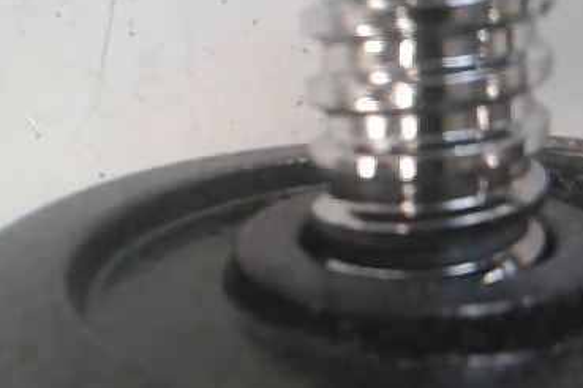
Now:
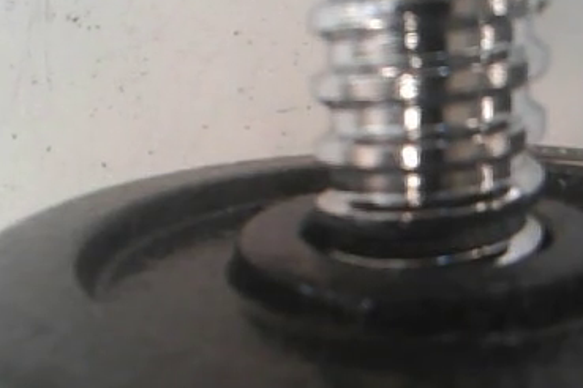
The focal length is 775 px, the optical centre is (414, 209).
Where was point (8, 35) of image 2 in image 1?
out of view
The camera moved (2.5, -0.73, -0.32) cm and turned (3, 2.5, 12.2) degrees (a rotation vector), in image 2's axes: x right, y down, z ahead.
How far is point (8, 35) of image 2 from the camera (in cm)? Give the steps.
Same point in image 1: out of view, so can't triangulate
Depth by eye ≈ 13.1 cm
